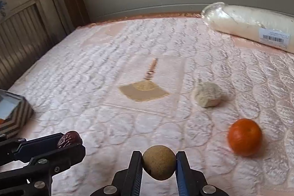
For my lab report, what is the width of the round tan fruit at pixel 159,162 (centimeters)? Maybe 2.4 centimetres.
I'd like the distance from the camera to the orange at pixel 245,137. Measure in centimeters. Estimated at 13.1 centimetres.
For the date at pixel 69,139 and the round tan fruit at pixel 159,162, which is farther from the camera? The date, I'd say.
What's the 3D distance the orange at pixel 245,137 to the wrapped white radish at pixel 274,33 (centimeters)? About 23.4 centimetres, straight-line.
